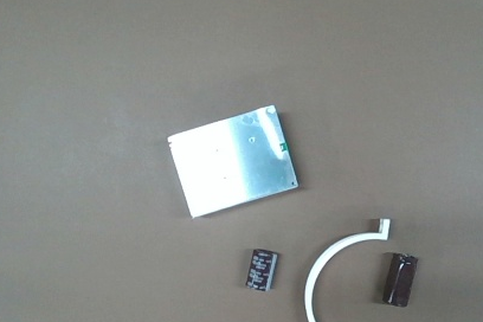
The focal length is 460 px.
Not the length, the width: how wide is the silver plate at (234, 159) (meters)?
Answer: 0.129 m.
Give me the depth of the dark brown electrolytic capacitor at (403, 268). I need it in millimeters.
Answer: 545 mm.
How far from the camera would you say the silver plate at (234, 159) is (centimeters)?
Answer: 53.1 cm.
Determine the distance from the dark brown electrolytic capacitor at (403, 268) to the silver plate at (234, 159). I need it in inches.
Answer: 9.3 in.
